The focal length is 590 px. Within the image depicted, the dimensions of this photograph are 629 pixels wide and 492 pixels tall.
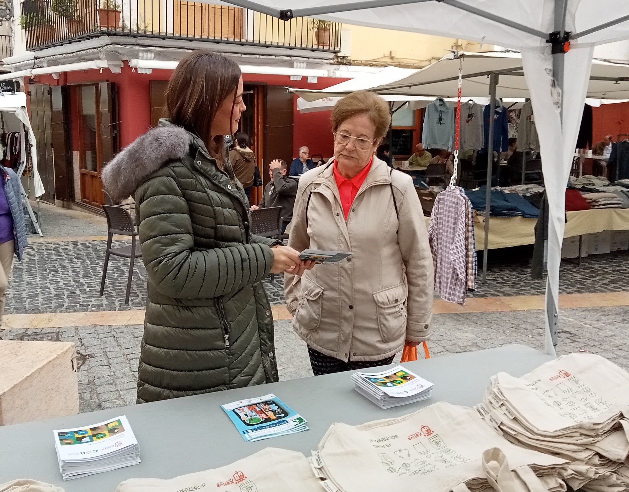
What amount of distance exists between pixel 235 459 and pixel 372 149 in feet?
5.03

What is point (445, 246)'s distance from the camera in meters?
5.80

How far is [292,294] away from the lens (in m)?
2.88

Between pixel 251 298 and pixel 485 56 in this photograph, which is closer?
pixel 251 298

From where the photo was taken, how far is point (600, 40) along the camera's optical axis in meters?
2.83

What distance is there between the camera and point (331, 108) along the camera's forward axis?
37.9ft

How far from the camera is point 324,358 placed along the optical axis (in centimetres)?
270

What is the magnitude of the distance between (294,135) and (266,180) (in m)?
1.34

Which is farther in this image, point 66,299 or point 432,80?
point 432,80

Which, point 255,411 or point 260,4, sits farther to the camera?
point 260,4

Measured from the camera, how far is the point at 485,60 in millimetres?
6504

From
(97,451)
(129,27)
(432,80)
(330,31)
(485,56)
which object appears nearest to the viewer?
(97,451)

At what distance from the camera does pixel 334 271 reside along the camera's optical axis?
260 cm

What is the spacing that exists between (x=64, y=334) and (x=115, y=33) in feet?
28.0

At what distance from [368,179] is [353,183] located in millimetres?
102

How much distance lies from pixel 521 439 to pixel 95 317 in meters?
5.16

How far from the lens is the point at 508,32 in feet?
9.30

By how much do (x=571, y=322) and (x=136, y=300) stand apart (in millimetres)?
4674

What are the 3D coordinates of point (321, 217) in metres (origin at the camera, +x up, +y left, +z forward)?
(0.13, -0.03, 2.64)

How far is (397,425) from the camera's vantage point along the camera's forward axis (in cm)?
171

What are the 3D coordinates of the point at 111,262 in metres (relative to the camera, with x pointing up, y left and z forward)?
(-0.25, 3.00, 8.66)

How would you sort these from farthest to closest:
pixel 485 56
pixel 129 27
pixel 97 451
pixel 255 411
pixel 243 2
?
pixel 129 27
pixel 485 56
pixel 243 2
pixel 255 411
pixel 97 451

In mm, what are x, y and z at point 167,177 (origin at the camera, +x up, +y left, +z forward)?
(213, 455, 1819)
